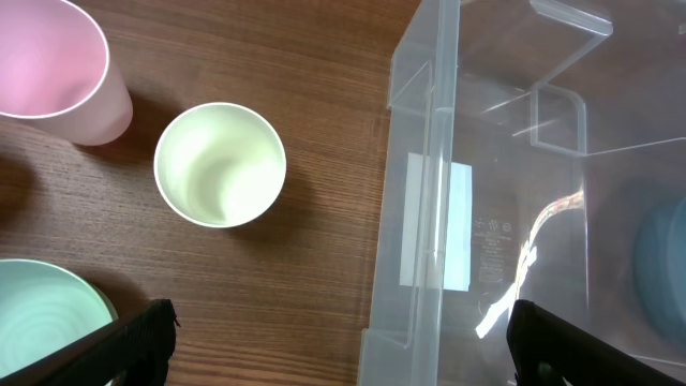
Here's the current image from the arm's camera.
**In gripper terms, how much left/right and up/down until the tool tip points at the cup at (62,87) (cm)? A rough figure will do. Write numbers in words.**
left by twenty-one centimetres; up by three centimetres

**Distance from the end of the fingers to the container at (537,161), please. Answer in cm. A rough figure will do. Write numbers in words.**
thirty-five centimetres

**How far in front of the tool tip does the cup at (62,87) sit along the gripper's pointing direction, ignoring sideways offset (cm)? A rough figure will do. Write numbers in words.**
twenty centimetres

